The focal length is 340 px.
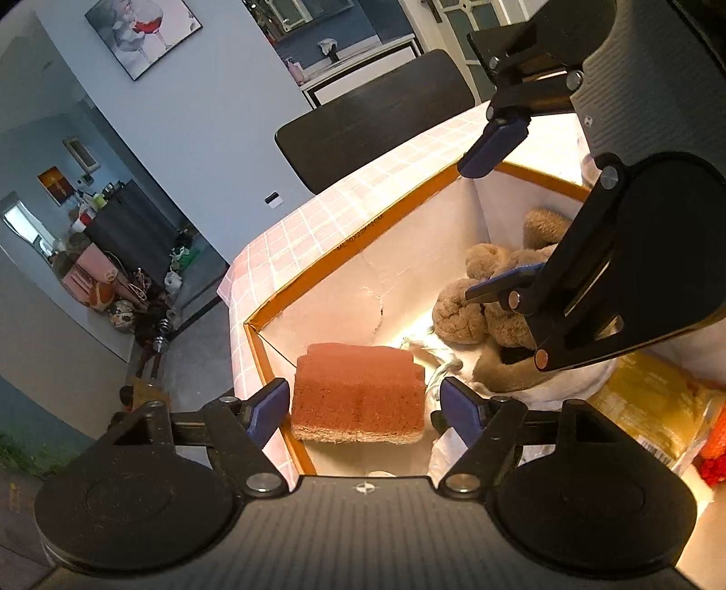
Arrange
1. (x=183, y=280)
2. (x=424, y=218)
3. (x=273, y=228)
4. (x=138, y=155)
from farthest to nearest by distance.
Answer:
(x=183, y=280) > (x=138, y=155) > (x=273, y=228) > (x=424, y=218)

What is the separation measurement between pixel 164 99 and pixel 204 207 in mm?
666

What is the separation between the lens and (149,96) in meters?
1.206

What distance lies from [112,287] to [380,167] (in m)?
2.411

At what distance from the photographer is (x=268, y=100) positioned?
147.7 cm

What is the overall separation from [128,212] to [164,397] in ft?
6.081

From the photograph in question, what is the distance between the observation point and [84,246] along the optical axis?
1.894 meters

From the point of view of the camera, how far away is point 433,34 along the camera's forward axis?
1.484 metres

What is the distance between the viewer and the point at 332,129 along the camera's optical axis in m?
0.585

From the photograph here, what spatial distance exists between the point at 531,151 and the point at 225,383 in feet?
5.047

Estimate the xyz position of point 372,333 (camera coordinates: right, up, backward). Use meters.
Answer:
(0.005, -0.026, -0.279)

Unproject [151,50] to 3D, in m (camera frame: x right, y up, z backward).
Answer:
(-1.049, 1.228, -1.050)

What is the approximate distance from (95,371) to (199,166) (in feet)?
4.825

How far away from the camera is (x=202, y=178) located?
5.218ft

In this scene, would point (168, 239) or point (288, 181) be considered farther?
point (168, 239)

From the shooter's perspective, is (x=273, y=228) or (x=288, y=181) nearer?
(x=273, y=228)

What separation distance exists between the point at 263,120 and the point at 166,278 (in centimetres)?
169.9

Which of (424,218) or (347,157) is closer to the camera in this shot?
(424,218)

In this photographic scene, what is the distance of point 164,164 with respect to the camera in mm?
1461

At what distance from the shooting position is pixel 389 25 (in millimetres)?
1650

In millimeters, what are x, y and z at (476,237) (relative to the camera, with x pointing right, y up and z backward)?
(94, 55, -275)

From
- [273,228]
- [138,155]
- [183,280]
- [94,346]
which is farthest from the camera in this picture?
[183,280]

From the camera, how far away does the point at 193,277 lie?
2514 mm
